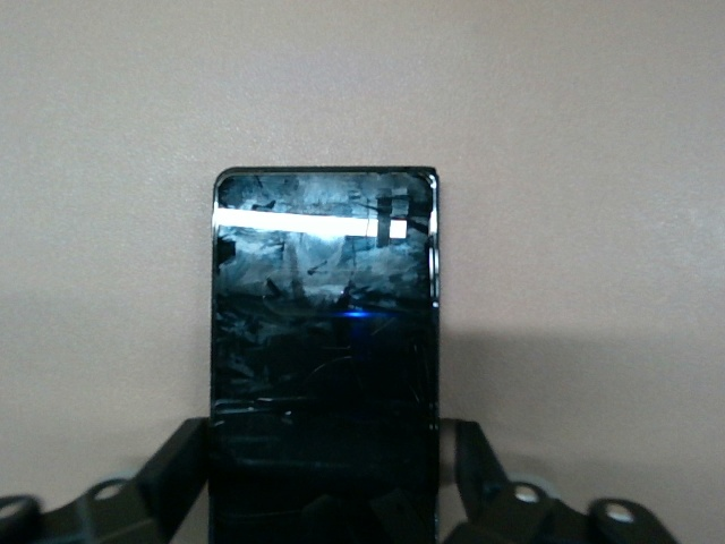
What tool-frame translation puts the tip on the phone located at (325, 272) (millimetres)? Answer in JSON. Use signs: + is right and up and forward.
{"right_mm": -2, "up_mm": 63, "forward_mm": -17}
